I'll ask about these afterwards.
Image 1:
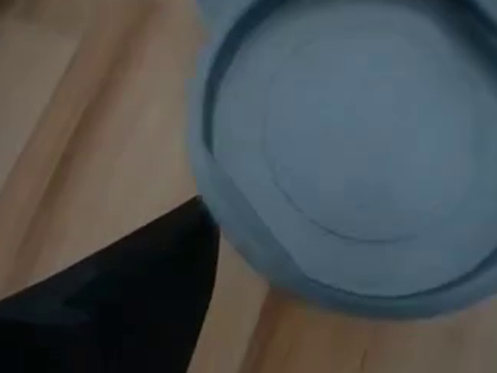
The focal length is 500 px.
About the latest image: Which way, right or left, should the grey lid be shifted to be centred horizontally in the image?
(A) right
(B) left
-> B
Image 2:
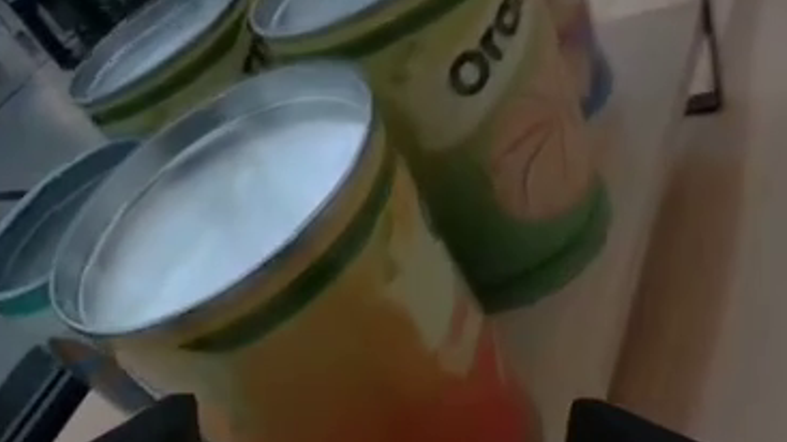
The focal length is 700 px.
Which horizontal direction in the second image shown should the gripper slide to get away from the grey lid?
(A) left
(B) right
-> B
